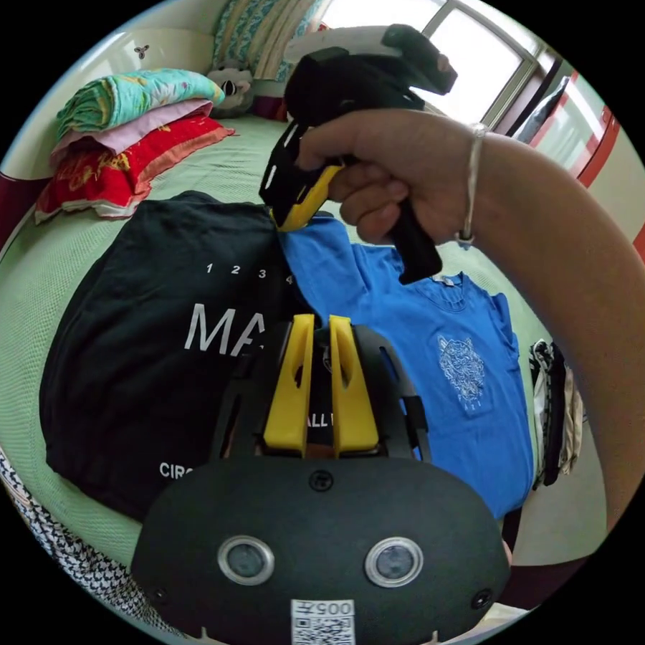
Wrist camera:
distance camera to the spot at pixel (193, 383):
15.0 cm
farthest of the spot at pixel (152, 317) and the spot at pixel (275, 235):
the spot at pixel (275, 235)
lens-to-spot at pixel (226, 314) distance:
18.0 cm
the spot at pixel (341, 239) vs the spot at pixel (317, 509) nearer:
the spot at pixel (317, 509)
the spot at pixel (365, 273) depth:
31.0 cm
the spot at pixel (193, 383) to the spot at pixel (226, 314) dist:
7.1 cm
